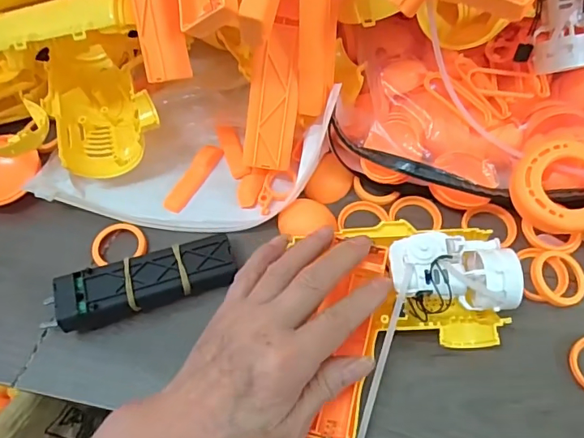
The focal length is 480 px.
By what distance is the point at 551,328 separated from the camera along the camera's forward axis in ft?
0.968

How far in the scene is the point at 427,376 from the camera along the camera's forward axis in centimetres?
28.3

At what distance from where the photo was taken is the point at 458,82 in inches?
13.38

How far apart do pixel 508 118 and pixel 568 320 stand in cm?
14.0

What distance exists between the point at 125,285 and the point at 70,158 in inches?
3.99

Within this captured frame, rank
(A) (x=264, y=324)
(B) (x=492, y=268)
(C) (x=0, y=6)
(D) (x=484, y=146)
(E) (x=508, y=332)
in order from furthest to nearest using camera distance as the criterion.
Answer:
1. (C) (x=0, y=6)
2. (D) (x=484, y=146)
3. (E) (x=508, y=332)
4. (B) (x=492, y=268)
5. (A) (x=264, y=324)

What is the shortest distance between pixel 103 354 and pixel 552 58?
350 millimetres

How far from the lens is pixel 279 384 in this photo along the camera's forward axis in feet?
0.741

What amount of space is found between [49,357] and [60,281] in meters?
0.048

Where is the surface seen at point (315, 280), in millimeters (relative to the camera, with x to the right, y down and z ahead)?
(12, 32, 252)

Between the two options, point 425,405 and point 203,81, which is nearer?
point 425,405

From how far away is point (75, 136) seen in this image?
0.346m

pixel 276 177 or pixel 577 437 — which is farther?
pixel 276 177

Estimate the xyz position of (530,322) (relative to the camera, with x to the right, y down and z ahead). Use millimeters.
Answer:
(147, 64, 298)

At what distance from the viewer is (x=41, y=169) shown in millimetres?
348

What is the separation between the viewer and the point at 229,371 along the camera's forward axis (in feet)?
0.771

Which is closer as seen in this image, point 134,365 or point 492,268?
point 492,268

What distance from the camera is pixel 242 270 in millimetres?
279

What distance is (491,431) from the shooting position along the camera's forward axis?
26.8 centimetres

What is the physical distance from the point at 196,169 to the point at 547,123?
0.813ft

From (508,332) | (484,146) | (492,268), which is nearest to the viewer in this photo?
(492,268)

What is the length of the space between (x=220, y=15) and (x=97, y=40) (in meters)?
0.166

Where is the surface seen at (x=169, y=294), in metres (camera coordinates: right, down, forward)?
(-0.077, 0.047, 0.304)
